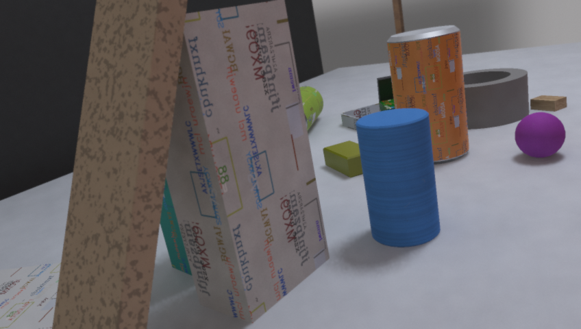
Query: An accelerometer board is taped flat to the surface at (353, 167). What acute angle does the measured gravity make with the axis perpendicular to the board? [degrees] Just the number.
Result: 90
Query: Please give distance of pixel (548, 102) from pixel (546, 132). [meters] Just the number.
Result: 0.182
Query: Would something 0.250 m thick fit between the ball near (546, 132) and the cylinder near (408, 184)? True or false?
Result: false
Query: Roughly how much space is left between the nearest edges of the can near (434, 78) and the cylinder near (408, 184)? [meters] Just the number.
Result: 0.114
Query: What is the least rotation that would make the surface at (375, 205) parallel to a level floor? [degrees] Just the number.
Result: 90
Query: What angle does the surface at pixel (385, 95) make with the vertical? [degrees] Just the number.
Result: 13
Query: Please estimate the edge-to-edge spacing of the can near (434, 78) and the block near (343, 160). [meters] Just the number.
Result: 0.027
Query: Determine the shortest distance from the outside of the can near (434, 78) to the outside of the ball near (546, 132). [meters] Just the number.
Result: 0.043
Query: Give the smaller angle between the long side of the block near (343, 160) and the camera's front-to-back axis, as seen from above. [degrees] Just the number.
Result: 18
